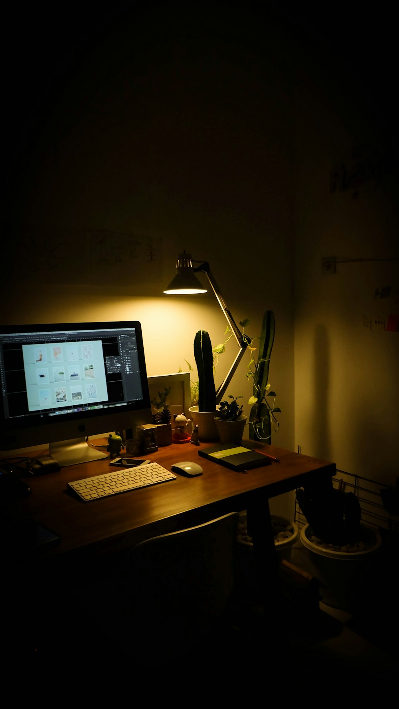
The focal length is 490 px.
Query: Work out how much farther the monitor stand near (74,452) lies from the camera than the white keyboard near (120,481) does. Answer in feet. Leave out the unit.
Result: 0.8
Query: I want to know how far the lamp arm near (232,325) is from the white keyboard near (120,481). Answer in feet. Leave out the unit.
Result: 2.6
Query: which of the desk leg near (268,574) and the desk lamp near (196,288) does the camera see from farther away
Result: desk lamp
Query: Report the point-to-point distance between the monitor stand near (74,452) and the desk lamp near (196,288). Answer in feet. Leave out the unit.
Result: 2.3
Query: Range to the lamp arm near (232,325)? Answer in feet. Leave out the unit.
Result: 6.2
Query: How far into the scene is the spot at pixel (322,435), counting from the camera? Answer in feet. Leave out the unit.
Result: 7.6
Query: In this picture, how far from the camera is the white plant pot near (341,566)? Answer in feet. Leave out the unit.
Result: 5.8
